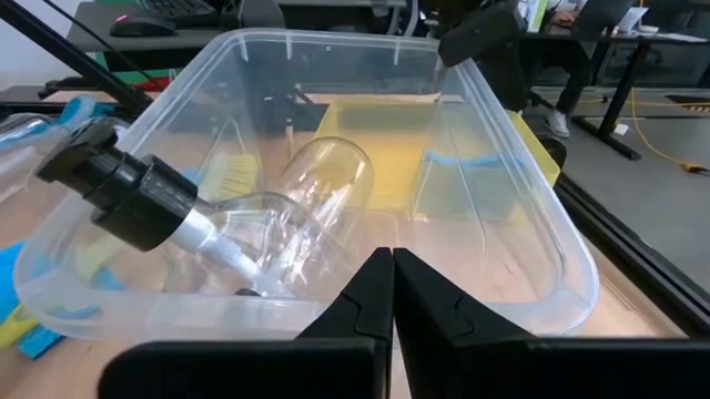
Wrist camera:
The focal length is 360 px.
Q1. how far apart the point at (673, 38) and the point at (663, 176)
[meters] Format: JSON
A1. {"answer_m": 0.842}

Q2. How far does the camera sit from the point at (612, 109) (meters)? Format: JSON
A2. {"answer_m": 2.746}

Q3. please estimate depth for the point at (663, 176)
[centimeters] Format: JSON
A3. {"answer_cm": 231.6}

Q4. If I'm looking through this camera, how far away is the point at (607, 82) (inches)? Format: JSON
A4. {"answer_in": 137.6}

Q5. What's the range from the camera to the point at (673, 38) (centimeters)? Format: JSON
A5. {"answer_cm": 213.9}

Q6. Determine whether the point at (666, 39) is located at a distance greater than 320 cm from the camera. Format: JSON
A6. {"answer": false}

